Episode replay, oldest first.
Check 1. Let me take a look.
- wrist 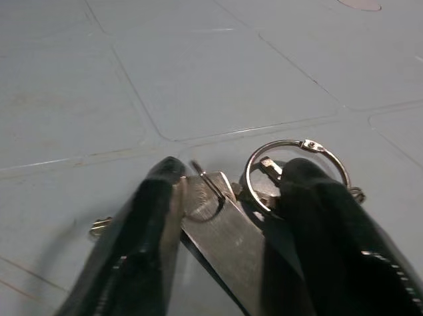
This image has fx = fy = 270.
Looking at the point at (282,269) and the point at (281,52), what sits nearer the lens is the point at (282,269).
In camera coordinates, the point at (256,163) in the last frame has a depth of 12 centimeters.
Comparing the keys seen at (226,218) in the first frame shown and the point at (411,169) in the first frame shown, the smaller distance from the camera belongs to the keys seen at (226,218) in the first frame shown.
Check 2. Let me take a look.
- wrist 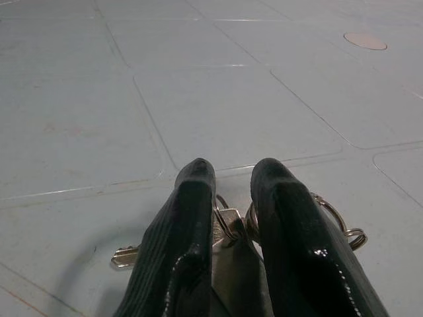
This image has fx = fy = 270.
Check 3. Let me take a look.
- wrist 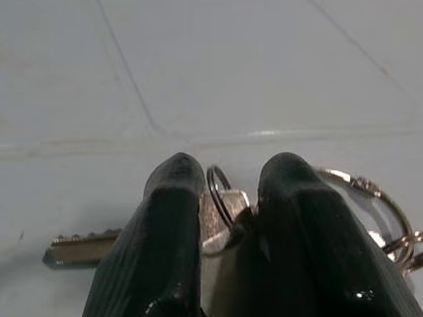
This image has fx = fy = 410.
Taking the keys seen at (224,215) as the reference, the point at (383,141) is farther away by 2 centimeters.
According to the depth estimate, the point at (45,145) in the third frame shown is 11 centimeters from the camera.
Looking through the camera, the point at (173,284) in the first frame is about 8 centimeters away.
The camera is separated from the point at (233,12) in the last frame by 18 centimeters.
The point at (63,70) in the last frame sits 14 centimeters from the camera.
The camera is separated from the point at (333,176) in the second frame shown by 14 centimeters.
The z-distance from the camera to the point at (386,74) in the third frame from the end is 18 centimeters.
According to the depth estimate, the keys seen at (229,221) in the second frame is 12 centimeters from the camera.
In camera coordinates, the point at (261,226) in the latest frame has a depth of 11 centimeters.
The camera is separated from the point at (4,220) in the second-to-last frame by 10 centimeters.
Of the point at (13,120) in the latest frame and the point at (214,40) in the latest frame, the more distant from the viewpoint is the point at (214,40) in the latest frame.
